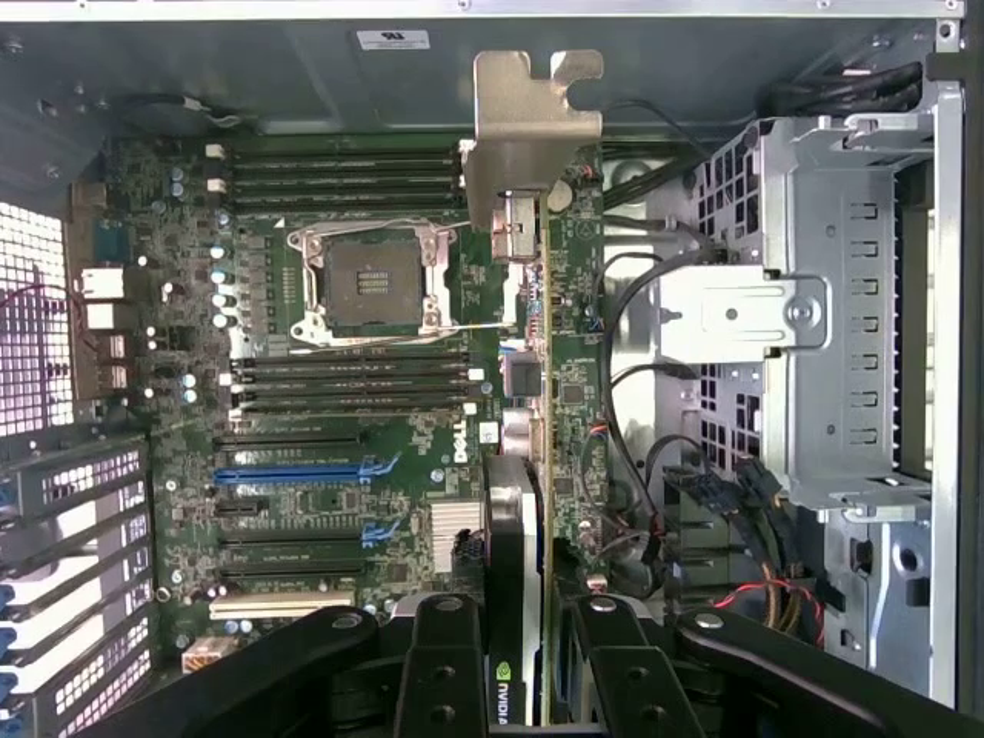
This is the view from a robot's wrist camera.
Prompt: Looking at the picture, what's the actual width of the metal bracket at 723,314? Reply in plain English.
Response: Approximately 5 centimeters.

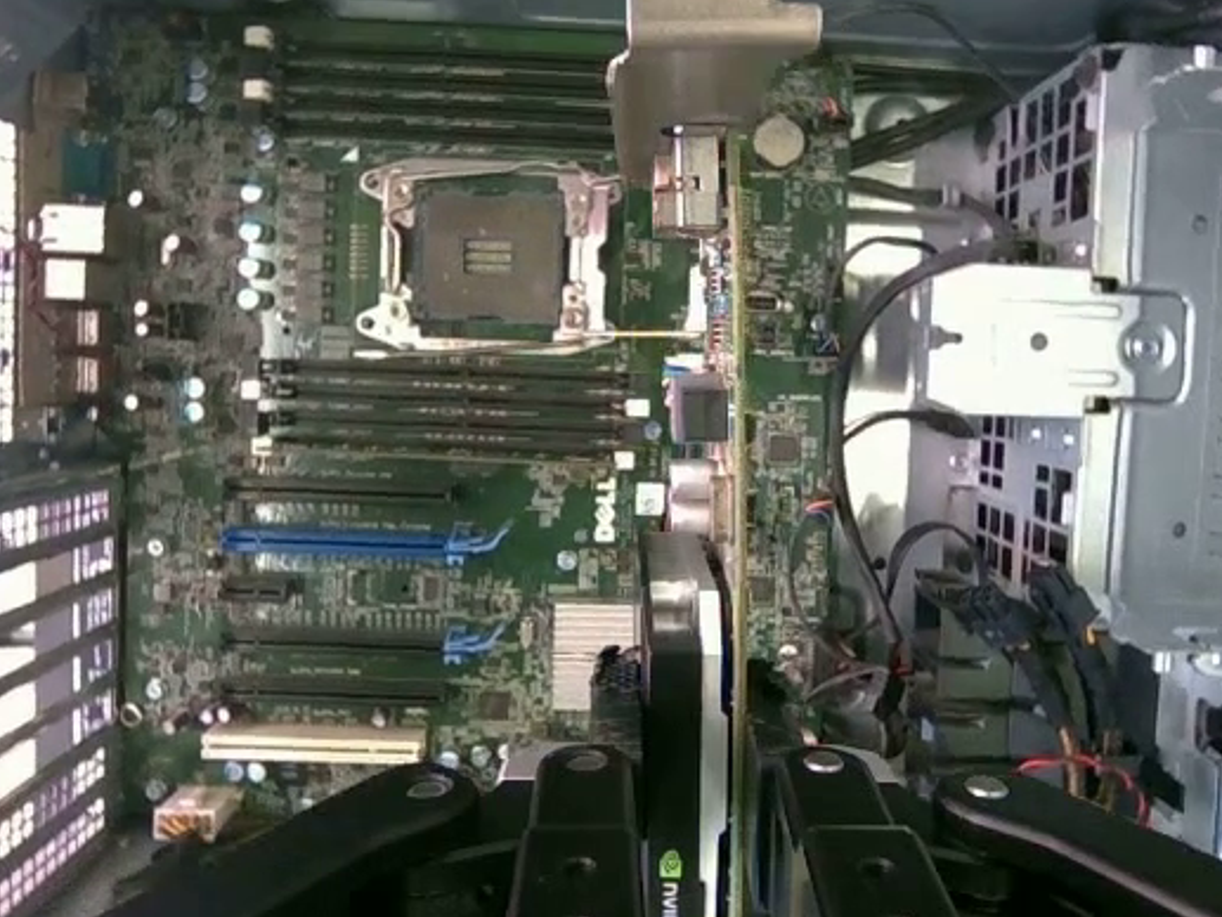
Prompt: Looking at the picture, what's the actual width of the silver bracket at 1027,339? Reply in plain English.
Response: Approximately 5 centimeters.

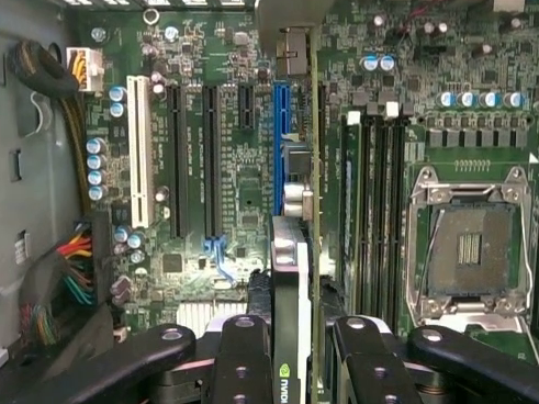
Prompt: Looking at the picture, what's the actual width of the CPU socket at 467,259? Reply in plain English.
Response: Approximately 7 centimeters.

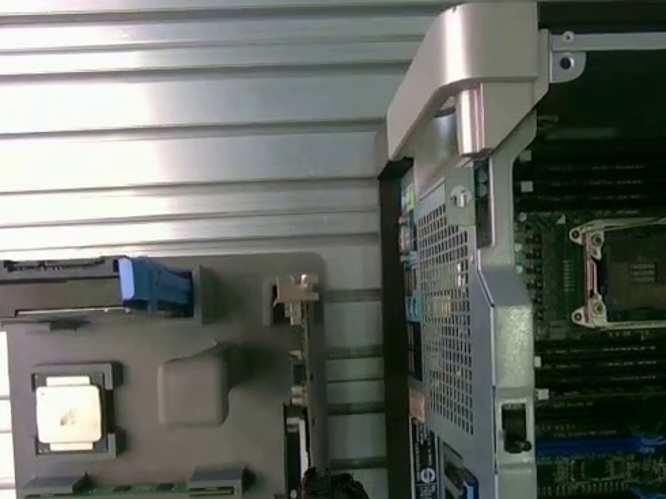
Prompt: Looking at the picture, what's the actual width of the grey holder block at 195,382? Reply in plain English.
Response: Approximately 3 centimeters.

